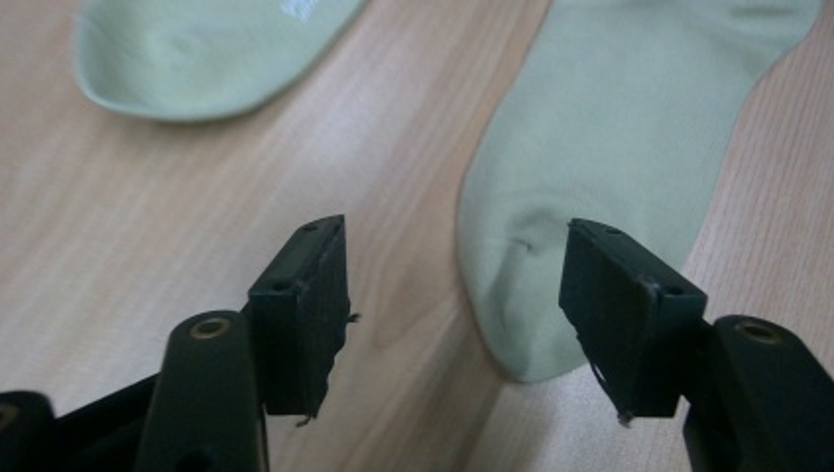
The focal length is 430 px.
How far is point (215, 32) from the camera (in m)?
0.160
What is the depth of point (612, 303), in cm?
8.1
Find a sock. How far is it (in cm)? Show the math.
Position in the image: (606, 138)
Edge pixels: (504, 102), (705, 210)
Size in pixels = √((705 - 504)² + (210 - 102)²) = 228 px
Physical size ≈ 7.5 cm
Distance from the camera = focal length · physical size / size in pixels = 430 · 7.5 / 228 = 14.1 cm
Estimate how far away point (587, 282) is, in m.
0.090
